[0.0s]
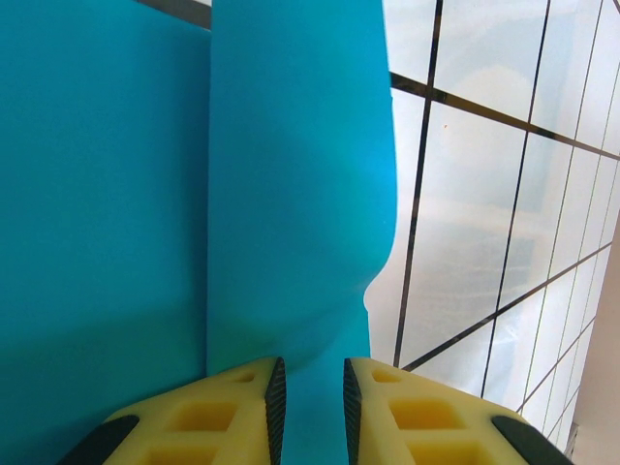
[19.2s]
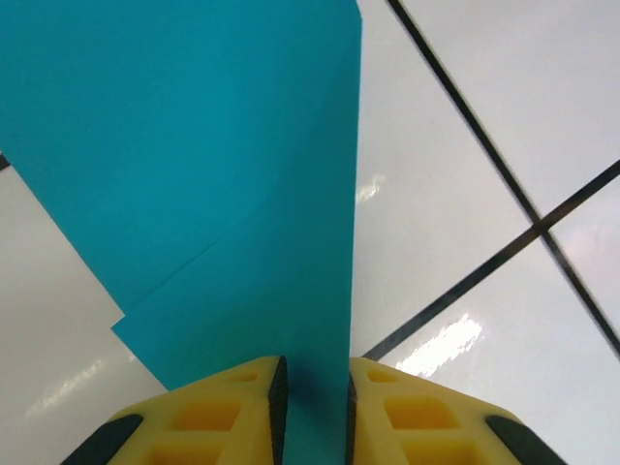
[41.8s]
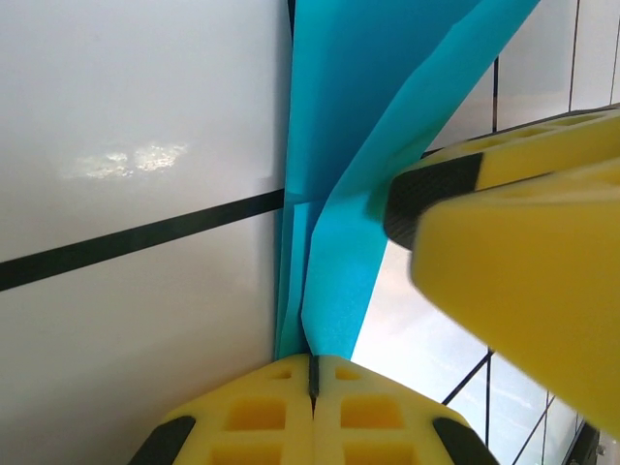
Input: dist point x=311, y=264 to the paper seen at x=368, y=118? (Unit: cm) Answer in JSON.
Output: {"value_cm": 3.7}
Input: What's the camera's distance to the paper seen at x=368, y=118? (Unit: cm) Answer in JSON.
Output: {"value_cm": 9.0}
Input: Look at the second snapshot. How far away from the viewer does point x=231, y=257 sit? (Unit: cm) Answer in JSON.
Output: {"value_cm": 10.6}
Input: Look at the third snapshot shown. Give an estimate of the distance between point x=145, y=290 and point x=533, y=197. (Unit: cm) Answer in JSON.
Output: {"value_cm": 6.3}
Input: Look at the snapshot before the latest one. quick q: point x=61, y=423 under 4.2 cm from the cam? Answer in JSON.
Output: {"value": false}
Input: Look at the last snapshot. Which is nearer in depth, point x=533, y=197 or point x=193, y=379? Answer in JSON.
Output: {"value": "point x=533, y=197"}
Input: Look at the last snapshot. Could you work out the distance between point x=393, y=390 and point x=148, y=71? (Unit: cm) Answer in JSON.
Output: {"value_cm": 7.1}
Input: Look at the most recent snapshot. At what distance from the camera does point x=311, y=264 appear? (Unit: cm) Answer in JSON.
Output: {"value_cm": 8.6}
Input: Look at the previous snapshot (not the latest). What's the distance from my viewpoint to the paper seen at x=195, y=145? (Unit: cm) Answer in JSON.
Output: {"value_cm": 10.6}
